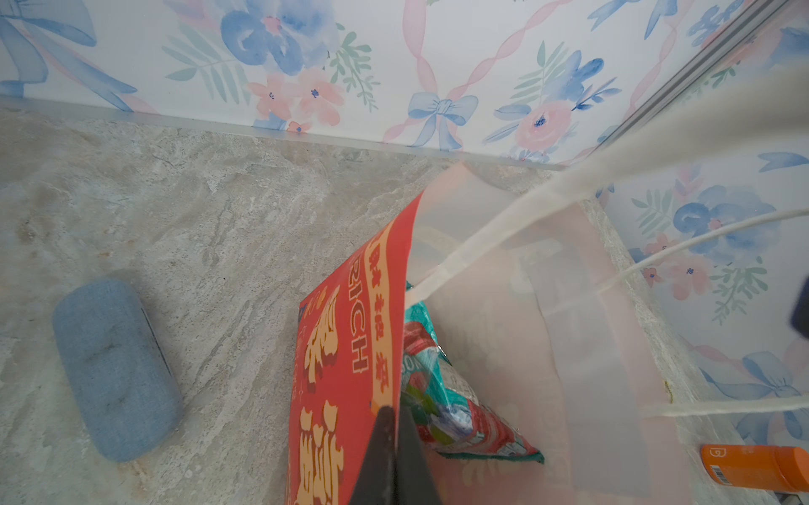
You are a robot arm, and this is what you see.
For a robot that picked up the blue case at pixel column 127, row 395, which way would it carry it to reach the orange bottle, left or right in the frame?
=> right
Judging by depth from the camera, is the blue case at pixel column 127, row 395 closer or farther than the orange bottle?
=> closer
